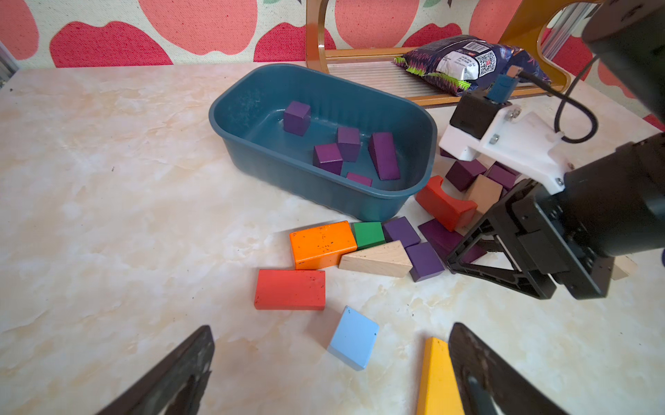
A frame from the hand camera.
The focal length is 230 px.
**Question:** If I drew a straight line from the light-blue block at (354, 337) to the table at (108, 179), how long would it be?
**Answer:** Roughly 309 mm.

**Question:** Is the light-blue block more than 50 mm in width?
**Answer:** No.

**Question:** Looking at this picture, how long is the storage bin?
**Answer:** Roughly 240 mm.

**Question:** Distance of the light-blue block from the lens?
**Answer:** Roughly 172 mm.

